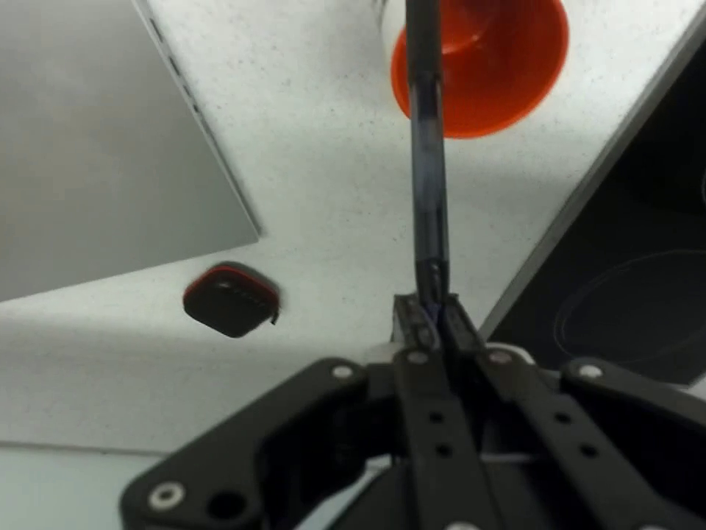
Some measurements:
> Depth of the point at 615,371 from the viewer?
0.123 meters
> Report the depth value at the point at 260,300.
0.482 meters
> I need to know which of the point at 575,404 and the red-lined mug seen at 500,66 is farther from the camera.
the red-lined mug seen at 500,66
